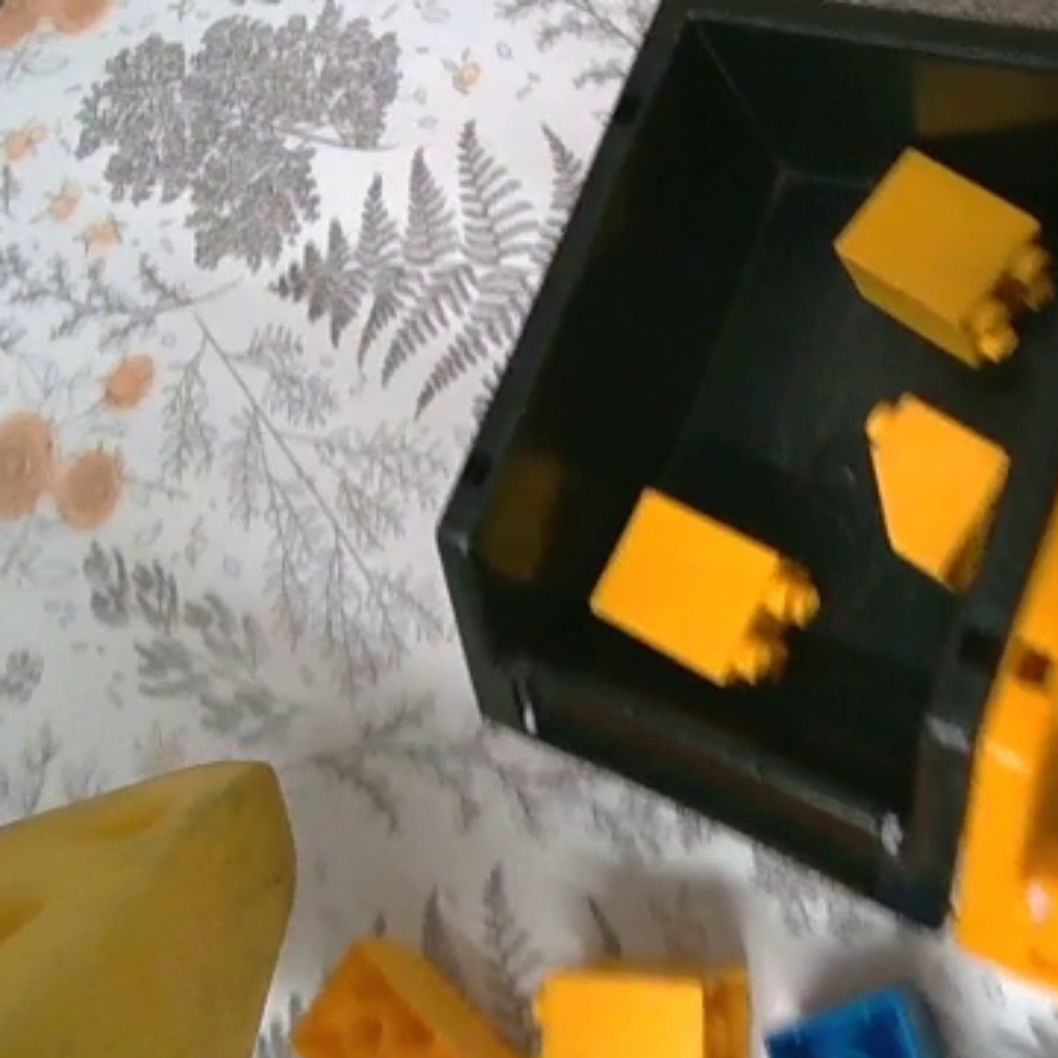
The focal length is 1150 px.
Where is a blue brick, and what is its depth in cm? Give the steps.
Pixel: (877, 1035)
Edges: (774, 1033), (936, 1033)
Size in pixels = 936 - 774 = 162 px
Actual size: about 3.4 cm
Depth = focal length * actual size / size in pixels = 1150 * 3.4 / 162 = 24.1 cm
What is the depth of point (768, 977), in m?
0.270
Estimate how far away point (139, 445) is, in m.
0.394
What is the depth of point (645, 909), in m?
0.285
